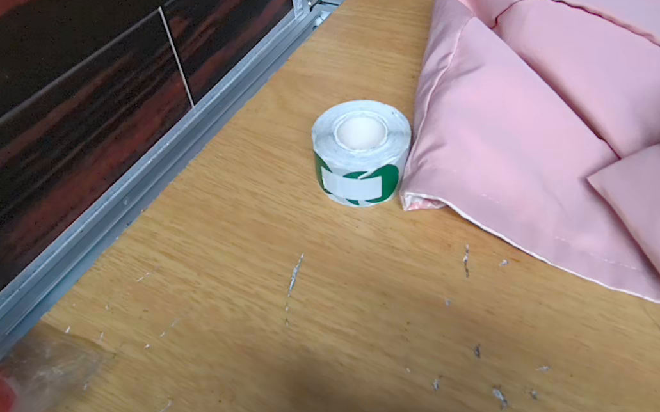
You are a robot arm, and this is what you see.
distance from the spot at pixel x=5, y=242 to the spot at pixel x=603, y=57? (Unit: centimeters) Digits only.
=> 36.8
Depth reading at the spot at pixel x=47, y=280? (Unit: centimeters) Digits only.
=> 28.2
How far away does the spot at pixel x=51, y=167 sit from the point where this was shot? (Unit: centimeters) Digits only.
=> 28.1
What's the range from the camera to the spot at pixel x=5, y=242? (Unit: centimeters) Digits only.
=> 26.9
